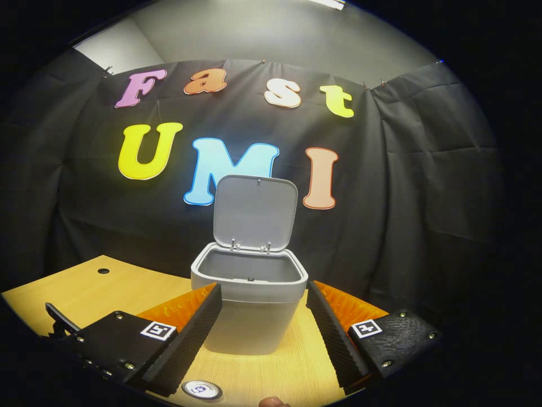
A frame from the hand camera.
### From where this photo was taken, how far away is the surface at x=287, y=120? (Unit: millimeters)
727 mm.

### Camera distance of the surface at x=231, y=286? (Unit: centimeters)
23.0 cm.

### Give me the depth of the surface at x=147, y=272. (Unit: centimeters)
56.5 cm.

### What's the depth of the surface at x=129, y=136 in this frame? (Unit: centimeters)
56.0 cm.

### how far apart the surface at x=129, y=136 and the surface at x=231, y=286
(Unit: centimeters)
82.1 cm.

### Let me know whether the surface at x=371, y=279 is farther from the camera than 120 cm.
No.

